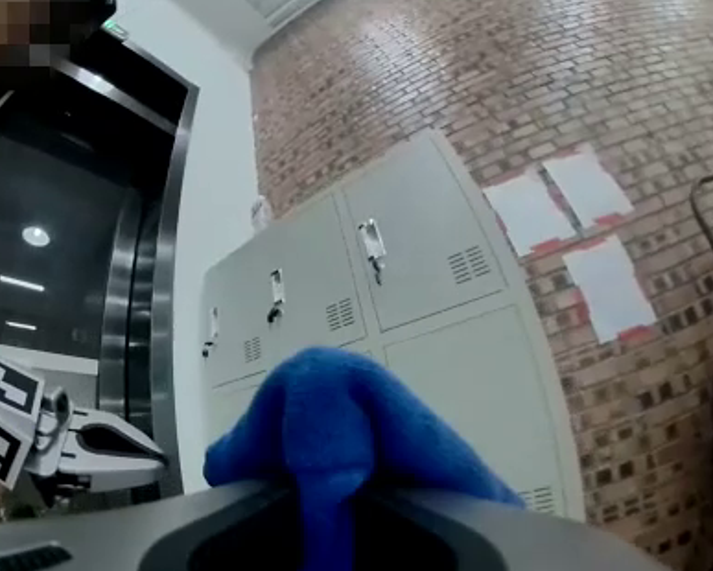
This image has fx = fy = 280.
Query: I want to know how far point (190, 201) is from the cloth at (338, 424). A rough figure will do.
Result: 1.35 metres
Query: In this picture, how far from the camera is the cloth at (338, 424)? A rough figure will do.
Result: 0.08 metres
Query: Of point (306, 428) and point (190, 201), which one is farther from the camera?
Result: Point (190, 201)
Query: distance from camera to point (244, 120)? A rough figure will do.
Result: 1.97 metres
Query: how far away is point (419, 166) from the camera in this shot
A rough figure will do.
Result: 0.65 metres
